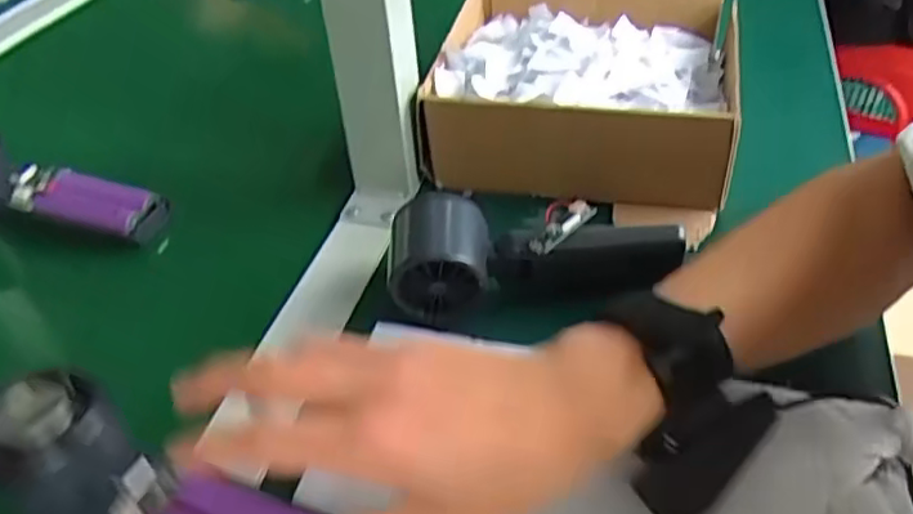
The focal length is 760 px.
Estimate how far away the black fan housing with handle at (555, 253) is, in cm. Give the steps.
Edges: (389, 257), (684, 257)
Physical size ~ 16.8 cm
Size in pixels = 684 - 389 = 295 px
Depth = focal length * physical size / size in pixels = 760 * 16.8 / 295 = 43.3 cm
